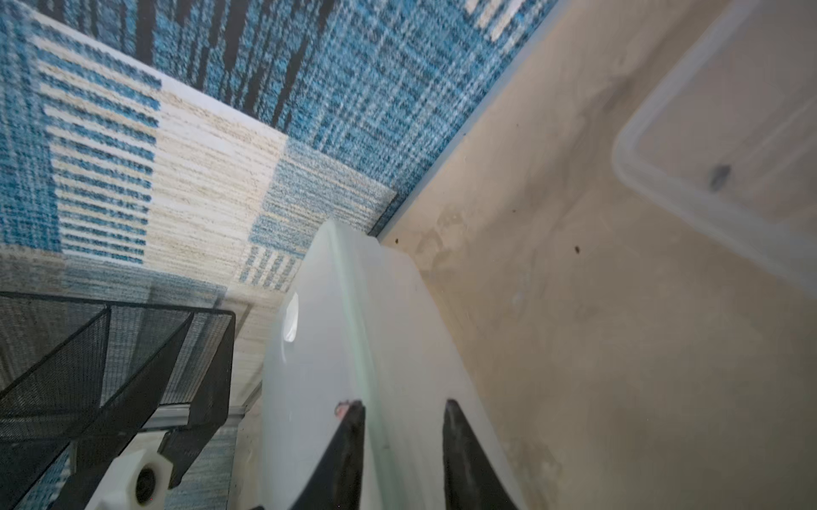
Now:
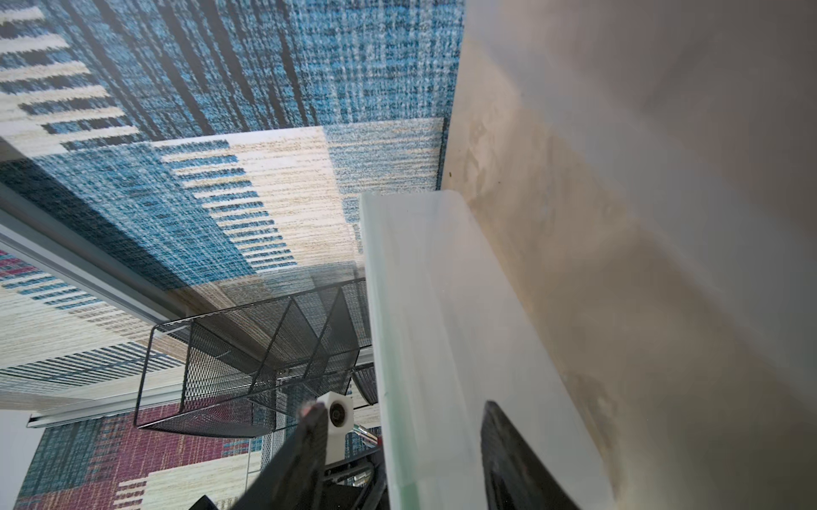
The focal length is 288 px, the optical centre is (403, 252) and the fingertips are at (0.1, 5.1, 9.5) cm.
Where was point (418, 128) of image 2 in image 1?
[373, 190]
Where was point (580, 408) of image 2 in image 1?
[519, 474]
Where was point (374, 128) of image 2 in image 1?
[336, 168]
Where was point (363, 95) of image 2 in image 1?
[344, 136]
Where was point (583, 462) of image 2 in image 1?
out of view
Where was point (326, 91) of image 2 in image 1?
[314, 111]
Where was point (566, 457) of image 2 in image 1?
out of view
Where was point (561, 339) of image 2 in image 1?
[509, 409]
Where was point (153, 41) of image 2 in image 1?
out of view
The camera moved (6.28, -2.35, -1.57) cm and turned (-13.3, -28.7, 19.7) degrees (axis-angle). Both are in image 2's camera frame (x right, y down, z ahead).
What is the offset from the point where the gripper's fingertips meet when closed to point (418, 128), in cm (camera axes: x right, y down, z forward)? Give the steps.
Same point in image 1: (373, 190)
Lens distortion: small
With the camera's turn undone = (373, 190) rotated by (13.3, 28.7, -19.7) degrees = (489, 98)
Disparity in x = 489 - 418 = 71 px
Pixels from centre = 489 - 403 = 86 px
Depth = (focal length * move right - pixels from centre * move ahead) / disparity = (288 * 6.28 - 86 * (-1.57)) / 71 = (1808.64 - (-135.02)) / 71 = 1943.66 / 71 = 27.4 cm
Right of the camera: about 1.4 cm
Down from the camera: about -11.0 cm
Offset = (right, down, depth) - fingertips = (1.4, -11.0, 27.4) - (0.1, 5.1, 9.5) = (1.3, -16.1, 17.9) cm
Between the fingers? no
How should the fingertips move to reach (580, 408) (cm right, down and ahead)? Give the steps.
Same point in image 1: (519, 474)
Lens distortion: small
With the camera's turn undone = (519, 474) rotated by (13.3, 28.7, -19.7) degrees = (805, 367)
Disparity in x = 805 - 580 = 225 px
Pixels from centre = 805 - 403 = 402 px
Depth = (focal length * move right - pixels from centre * move ahead) / disparity = (288 * 6.28 - 402 * (-1.57)) / 225 = (1808.64 - (-631.14)) / 225 = 2439.78 / 225 = 10.8 cm
Right of the camera: about 6.7 cm
Down from the camera: about 5.5 cm
Offset = (right, down, depth) - fingertips = (6.7, 5.5, 10.8) - (0.1, 5.1, 9.5) = (6.6, 0.4, 1.3) cm
Between the fingers? no
